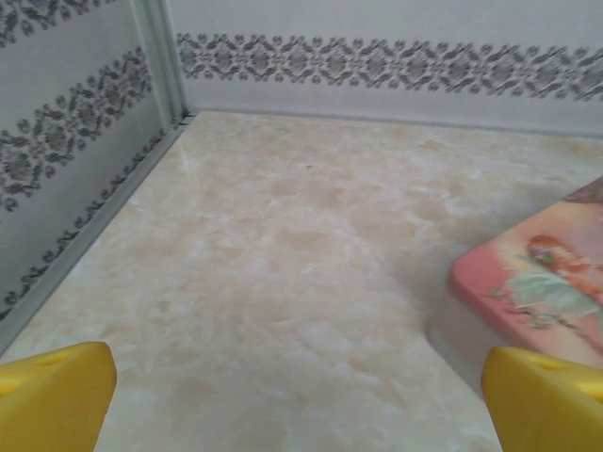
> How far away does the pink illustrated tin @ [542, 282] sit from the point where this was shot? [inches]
9.1 in
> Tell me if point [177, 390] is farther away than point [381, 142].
no
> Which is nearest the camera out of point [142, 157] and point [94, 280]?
point [94, 280]
